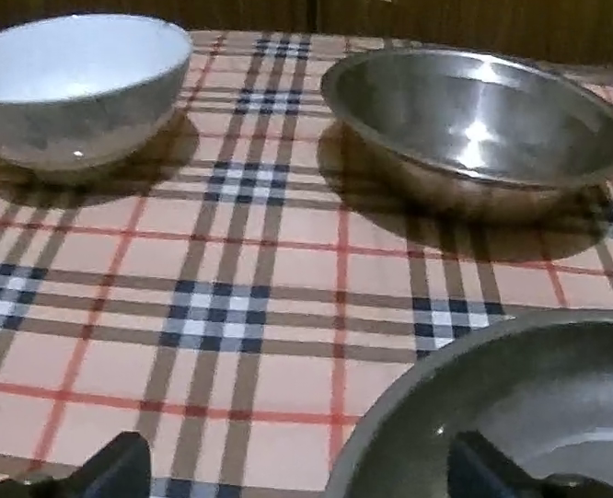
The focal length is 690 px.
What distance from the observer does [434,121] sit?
1.310ft

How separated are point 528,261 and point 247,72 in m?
0.256

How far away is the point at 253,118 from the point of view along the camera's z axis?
0.422 meters

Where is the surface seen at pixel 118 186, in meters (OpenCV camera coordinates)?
(-0.100, -0.034, 0.354)

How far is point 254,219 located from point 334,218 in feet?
0.130

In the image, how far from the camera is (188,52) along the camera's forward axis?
33.4 cm

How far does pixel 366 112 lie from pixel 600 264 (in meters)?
0.148

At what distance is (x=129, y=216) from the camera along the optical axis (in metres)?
0.333

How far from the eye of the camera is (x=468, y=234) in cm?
33.6

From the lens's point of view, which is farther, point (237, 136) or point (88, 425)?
point (237, 136)

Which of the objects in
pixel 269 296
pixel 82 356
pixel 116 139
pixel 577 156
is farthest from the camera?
pixel 577 156

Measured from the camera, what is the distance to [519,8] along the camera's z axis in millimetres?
666

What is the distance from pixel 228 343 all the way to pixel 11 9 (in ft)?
2.071

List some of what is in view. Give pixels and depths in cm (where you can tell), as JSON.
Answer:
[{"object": "bluish-white bowl", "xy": [70, 94]}, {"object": "checked tablecloth", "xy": [249, 250], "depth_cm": 31.7}, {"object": "steel bowl", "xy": [479, 131], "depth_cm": 39.9}]

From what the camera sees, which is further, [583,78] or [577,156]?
[583,78]

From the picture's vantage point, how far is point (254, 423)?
23.7cm

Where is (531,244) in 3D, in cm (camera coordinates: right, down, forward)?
(11.3, -0.3, 33.2)

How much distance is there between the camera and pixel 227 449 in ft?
0.746
